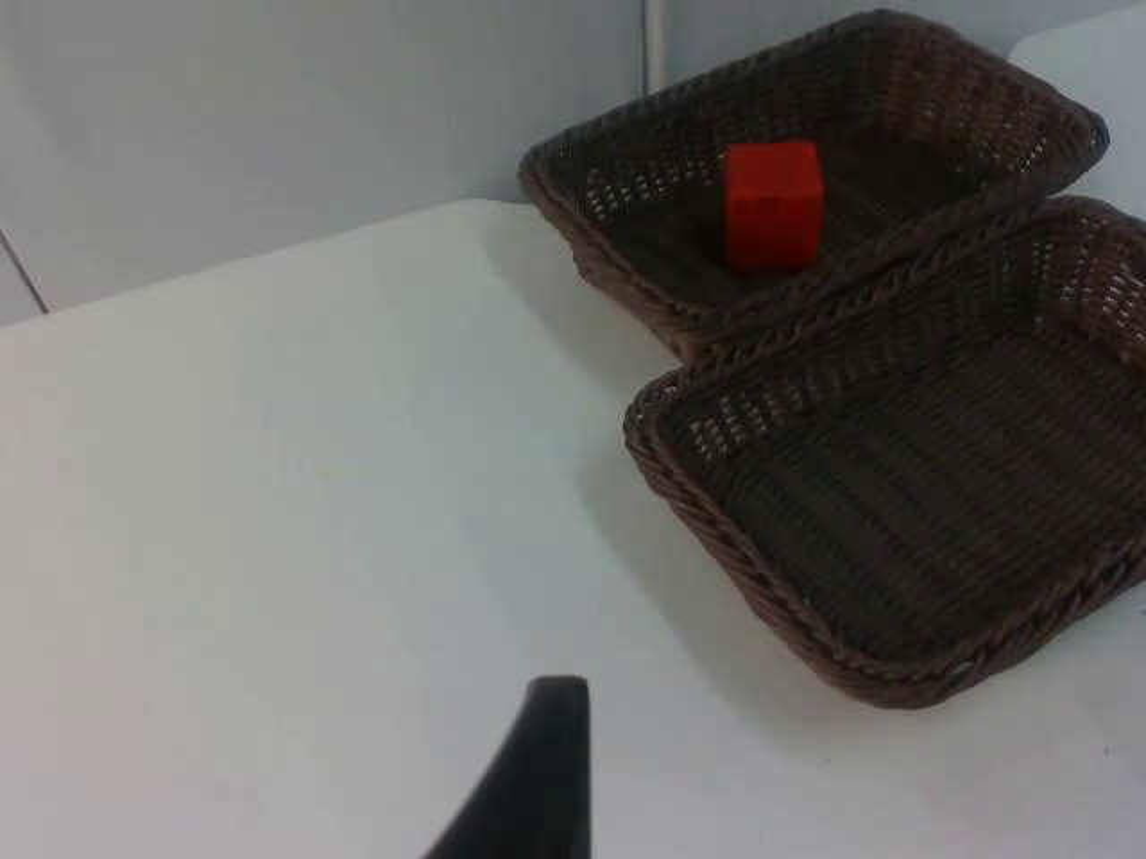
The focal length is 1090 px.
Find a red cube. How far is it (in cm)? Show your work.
Pixel: (776, 203)
Edge pixels: (772, 144), (777, 269)
Span in the image = √((777 − 772)² + (269 − 144)²) = 125 px
True span ≈ 6.8 cm
Distance = focal length × true span / span in the image = 1090 × 6.8 / 125 = 59.3 cm
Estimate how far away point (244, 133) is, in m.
0.636
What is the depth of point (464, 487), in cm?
56.3
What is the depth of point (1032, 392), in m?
0.557
